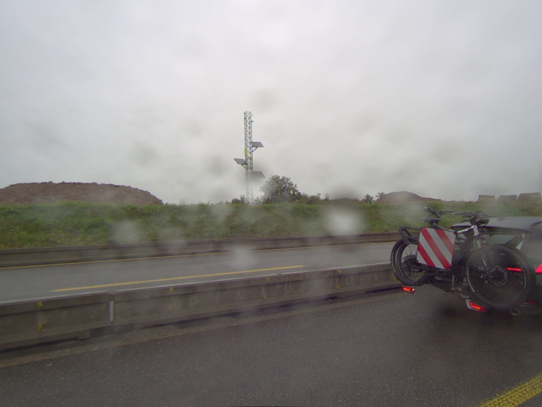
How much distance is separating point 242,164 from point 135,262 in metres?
26.6

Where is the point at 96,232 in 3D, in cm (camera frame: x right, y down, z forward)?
(-870, 137, 1650)

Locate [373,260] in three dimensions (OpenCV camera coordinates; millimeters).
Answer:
(1411, 759, 4629)

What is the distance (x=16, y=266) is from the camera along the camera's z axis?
9.33 meters

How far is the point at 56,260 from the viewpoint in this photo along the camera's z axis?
9.75 metres

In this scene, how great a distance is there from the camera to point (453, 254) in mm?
4254

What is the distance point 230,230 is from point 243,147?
1809 cm

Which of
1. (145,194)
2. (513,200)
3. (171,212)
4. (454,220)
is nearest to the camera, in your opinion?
(454,220)

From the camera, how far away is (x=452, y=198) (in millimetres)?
4189

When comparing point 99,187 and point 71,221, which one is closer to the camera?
point 71,221

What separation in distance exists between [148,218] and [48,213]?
4.84 metres

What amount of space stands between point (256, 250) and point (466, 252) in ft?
30.6

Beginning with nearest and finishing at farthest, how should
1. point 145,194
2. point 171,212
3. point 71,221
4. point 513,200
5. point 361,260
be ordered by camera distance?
1. point 361,260
2. point 71,221
3. point 171,212
4. point 145,194
5. point 513,200

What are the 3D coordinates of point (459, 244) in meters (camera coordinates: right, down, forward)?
(2.37, 0.50, 4.23)

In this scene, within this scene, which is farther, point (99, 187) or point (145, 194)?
point (145, 194)

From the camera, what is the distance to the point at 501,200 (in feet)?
134

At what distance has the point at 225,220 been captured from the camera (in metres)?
20.6

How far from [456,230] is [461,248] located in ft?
0.75

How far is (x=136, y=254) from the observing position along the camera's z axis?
11.1m

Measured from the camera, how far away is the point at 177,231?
1819cm

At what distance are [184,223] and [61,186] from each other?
1572cm

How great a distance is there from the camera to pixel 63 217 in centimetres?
1701

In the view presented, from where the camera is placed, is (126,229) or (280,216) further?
(280,216)
